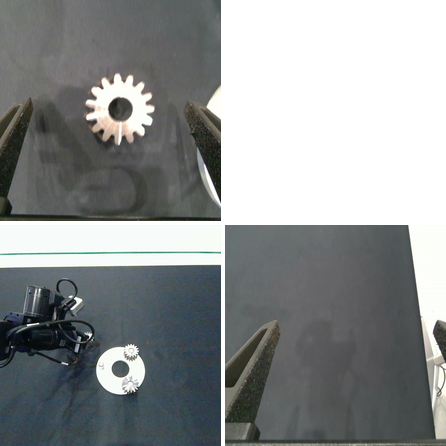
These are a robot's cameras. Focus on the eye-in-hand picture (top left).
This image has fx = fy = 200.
Input: distance camera the loose silvery gear near <119, 108>
In cm, please.
Output: 14.7 cm
Input: Need depth of pixel <85, 90> from the camera. In cm, please.
Output: 14.2 cm
Input: Need depth of pixel <31, 89> from the camera. In cm, please.
Output: 13.5 cm
Input: What's the camera's distance to pixel <169, 109>? In cm, please.
Output: 15.5 cm
Input: Which sits further from the lens, pixel <0, 204> or pixel <188, 13>?
Output: Pixel <188, 13>
Input: Pixel <102, 183> to pixel <188, 13>, how far? In cm, please.
Output: 14.3 cm
Input: Please tell me the depth of pixel <53, 87> as seen from the camera. In cm, please.
Output: 13.8 cm
